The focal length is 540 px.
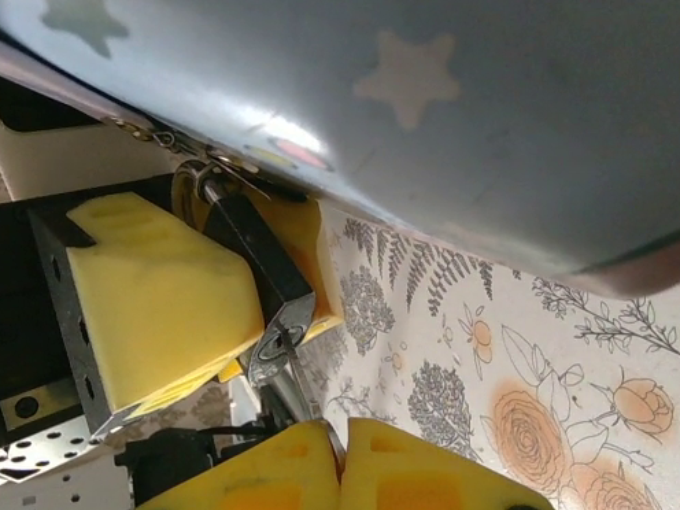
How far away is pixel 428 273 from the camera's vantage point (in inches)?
10.03

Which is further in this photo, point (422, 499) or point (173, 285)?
point (173, 285)

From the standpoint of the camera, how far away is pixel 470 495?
0.219 feet

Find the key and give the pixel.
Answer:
(289, 392)

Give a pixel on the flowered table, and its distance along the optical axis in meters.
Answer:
[616,436], 0.167 meters

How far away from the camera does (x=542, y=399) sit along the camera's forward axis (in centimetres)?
19.5

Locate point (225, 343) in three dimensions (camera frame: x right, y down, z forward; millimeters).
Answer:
(-22, 17, 103)

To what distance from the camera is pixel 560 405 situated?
0.615 ft

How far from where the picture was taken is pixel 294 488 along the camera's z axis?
0.07m

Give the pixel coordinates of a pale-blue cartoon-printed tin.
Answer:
(438,67)

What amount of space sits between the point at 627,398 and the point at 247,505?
5.24 inches

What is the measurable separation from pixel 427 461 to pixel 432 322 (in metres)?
0.18

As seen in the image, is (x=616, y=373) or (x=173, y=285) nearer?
(x=173, y=285)

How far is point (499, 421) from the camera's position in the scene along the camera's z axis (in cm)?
21.9

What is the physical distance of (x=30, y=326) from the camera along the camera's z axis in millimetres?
136

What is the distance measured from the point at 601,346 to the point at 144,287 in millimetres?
138

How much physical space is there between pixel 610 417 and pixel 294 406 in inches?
14.12

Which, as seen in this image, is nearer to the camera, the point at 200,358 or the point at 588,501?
the point at 200,358

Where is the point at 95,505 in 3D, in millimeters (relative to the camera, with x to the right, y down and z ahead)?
(-183, 187, 397)

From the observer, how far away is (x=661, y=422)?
0.15 metres
